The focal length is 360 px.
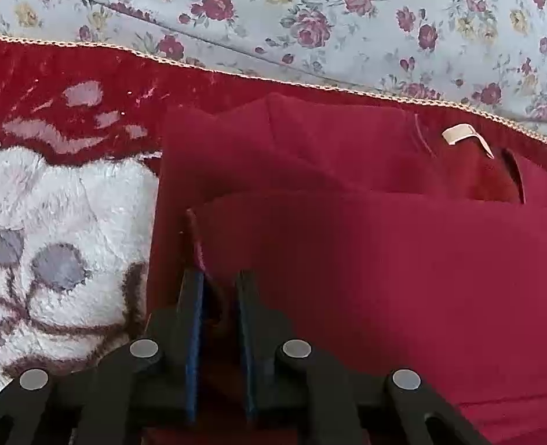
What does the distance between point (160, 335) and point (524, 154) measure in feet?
1.143

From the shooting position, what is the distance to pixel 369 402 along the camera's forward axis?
0.071 meters

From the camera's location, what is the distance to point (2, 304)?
0.118m

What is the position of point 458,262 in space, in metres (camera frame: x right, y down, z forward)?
(0.076, 0.017, 0.131)

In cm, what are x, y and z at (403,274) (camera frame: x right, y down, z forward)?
(4.8, 1.9, 12.4)

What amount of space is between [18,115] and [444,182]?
0.921ft

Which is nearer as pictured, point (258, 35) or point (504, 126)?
point (258, 35)

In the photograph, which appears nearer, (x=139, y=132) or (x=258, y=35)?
(x=139, y=132)

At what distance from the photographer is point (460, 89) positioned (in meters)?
0.276

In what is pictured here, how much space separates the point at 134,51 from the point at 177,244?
20.8 centimetres

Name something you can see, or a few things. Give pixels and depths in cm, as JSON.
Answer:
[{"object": "small beige label", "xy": [464, 135], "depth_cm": 23.3}, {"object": "dark red garment", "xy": [426, 282], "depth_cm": 12.3}]

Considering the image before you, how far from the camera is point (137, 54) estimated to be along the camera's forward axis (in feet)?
0.829

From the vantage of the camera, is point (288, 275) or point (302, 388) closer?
point (302, 388)

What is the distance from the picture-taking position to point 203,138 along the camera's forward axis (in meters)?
0.153

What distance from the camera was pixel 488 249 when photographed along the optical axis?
137mm

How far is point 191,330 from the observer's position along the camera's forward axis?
8.5 centimetres

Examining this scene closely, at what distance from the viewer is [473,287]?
12.6 cm

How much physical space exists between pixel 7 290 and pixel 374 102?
0.275m
